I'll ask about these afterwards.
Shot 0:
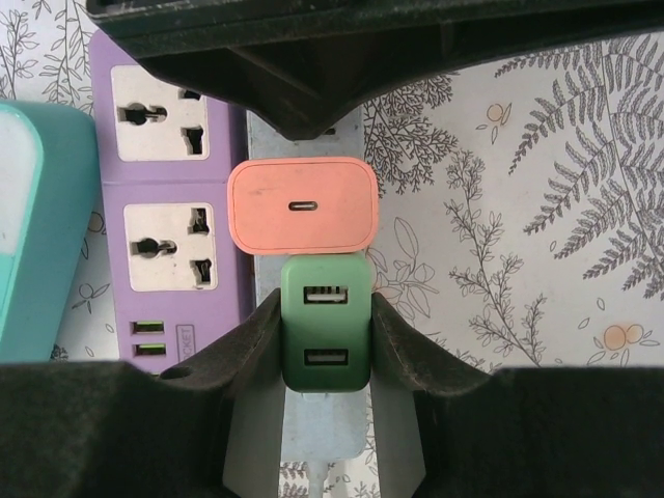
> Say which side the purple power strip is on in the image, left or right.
left
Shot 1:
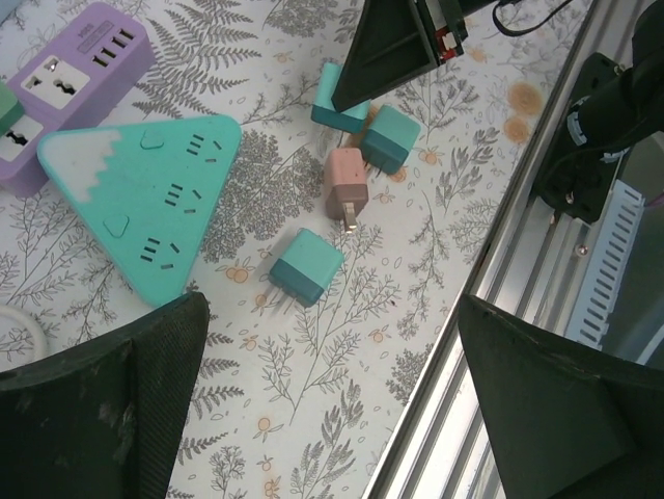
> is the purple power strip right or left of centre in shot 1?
left
